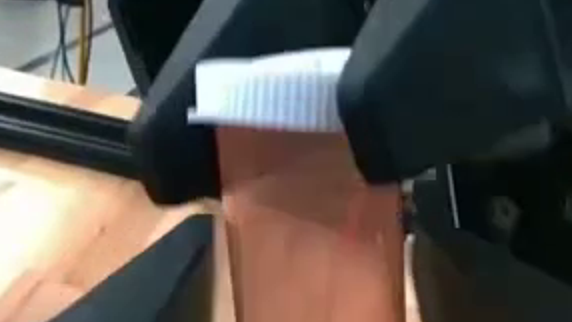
[INFO] estimated depth of the white cap at (273, 93) (centimetres): 7
[INFO] estimated depth of the spot at (299, 207) (centimetres): 8
[INFO] estimated depth of the spot at (181, 105) (centimetres): 8
